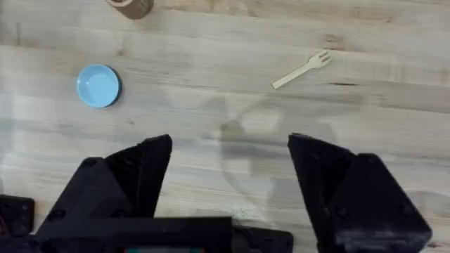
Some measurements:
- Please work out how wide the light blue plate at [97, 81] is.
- approx. 7.8 cm
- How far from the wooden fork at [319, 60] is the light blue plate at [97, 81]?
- approx. 40.5 cm
